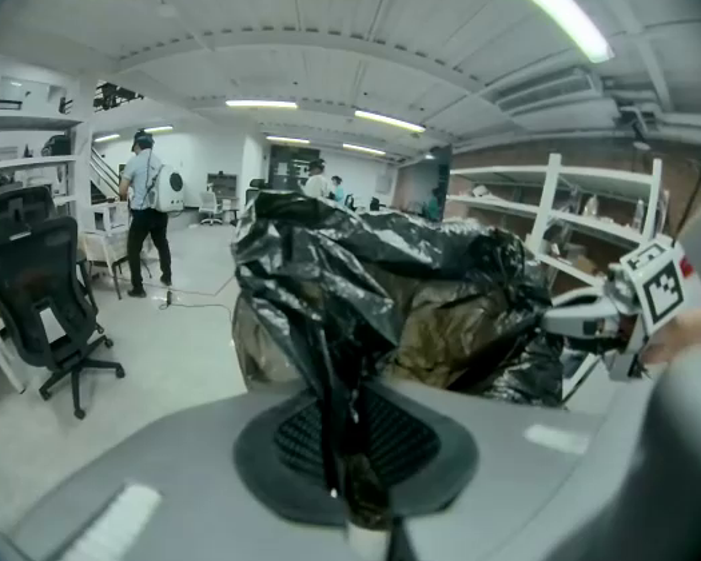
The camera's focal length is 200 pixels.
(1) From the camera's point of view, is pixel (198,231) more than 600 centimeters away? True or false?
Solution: false
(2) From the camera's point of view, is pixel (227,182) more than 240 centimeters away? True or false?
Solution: true
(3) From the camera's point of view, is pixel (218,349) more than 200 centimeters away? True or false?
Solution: false
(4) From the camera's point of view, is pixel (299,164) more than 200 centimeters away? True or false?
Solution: true
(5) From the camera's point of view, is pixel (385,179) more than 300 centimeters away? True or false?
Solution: true
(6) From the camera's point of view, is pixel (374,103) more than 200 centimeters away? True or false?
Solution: true
